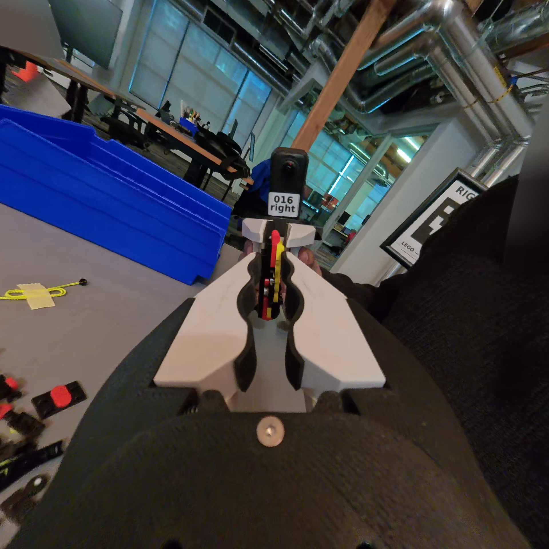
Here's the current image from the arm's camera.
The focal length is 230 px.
Distance of the blue bin at (104, 190) from the lens?
[A] 0.28 m [B] 0.42 m
-> A
Please report the distance between the lens and point (200, 9).
[A] 4.43 m [B] 2.99 m
-> A
Tell me the depth offset from point (345, 301) to the grey table at (119, 312).
[A] 0.15 m [B] 0.33 m
-> A
Does point (32, 96) appear closer to the camera than point (47, 268) in this picture?
[A] No [B] Yes
-> A
